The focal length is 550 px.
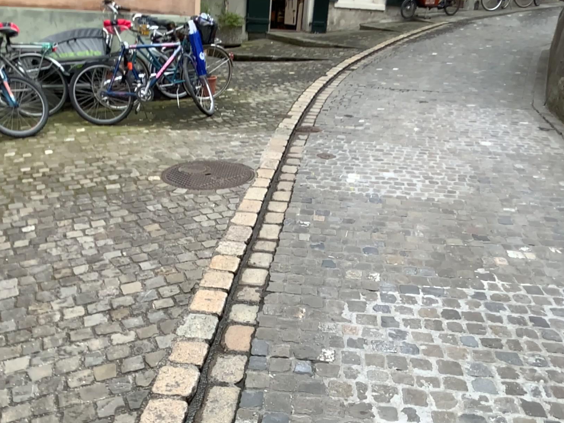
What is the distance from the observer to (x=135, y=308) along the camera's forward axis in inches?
101

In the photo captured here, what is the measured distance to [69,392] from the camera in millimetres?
2024

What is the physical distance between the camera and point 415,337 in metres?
2.53

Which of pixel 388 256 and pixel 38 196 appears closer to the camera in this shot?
pixel 388 256

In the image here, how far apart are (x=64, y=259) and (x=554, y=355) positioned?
2.50 meters

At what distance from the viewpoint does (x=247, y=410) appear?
2.03m

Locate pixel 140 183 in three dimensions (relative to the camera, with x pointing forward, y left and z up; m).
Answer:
(4.25, 1.10, 0.22)

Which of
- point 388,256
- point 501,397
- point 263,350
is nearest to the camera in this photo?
point 501,397

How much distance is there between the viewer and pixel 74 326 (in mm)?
2421

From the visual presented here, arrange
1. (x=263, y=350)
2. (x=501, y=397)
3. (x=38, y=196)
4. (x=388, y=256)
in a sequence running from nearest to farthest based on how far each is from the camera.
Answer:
(x=501, y=397), (x=263, y=350), (x=388, y=256), (x=38, y=196)

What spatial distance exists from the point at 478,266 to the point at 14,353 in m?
2.45

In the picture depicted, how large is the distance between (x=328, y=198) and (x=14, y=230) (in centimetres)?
216

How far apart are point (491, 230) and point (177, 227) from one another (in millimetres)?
2057

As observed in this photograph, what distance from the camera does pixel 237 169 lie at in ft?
14.8

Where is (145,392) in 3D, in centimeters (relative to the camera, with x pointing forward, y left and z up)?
(203, 51, -68)

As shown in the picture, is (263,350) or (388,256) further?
(388,256)

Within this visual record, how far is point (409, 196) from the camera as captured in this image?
4.26 meters

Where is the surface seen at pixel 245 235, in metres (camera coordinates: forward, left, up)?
(3.39, 0.23, -0.15)

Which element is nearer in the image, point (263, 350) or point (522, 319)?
point (263, 350)

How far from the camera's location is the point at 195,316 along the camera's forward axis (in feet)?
8.29

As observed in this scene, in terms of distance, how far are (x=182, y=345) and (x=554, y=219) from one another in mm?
2852

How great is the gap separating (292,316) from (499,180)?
280cm

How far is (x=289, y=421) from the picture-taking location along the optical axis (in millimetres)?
1990
